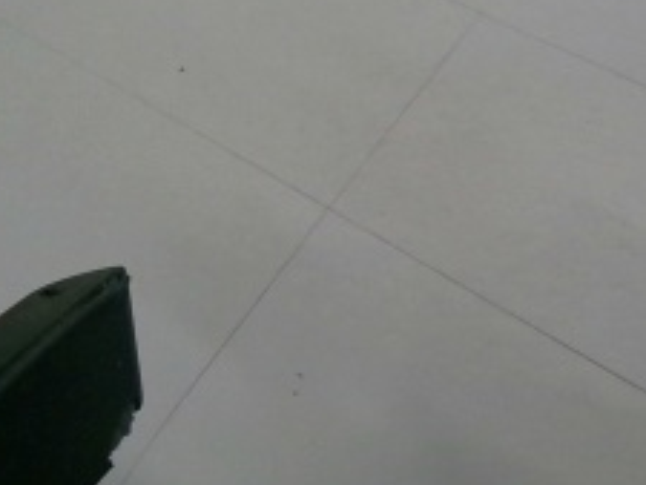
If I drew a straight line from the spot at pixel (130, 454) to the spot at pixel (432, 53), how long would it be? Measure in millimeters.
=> Somewhere around 158 millimeters.
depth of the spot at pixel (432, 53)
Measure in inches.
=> Depth: 8.5 inches.
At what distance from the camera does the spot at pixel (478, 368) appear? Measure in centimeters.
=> 16.8 centimeters from the camera.
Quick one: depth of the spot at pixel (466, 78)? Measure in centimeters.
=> It's about 20.9 centimeters away.
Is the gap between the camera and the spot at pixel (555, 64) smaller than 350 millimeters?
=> Yes
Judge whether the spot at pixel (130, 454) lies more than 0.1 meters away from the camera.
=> Yes
